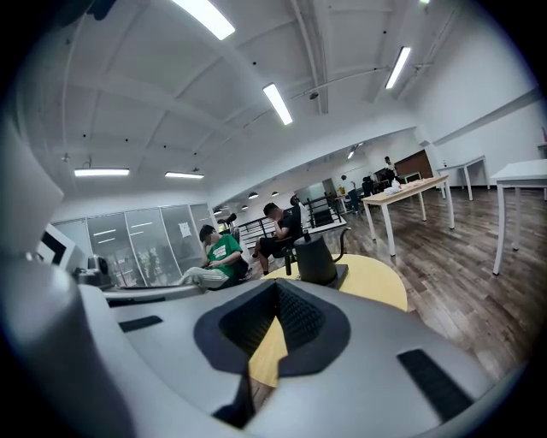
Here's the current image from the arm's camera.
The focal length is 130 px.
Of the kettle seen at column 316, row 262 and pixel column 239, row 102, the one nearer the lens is the kettle seen at column 316, row 262.
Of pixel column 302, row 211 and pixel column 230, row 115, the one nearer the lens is pixel column 302, row 211.
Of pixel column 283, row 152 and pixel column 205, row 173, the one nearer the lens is pixel column 283, row 152.
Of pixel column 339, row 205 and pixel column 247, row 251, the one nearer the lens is pixel column 247, row 251.
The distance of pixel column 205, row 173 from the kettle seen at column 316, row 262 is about 5.95 m.
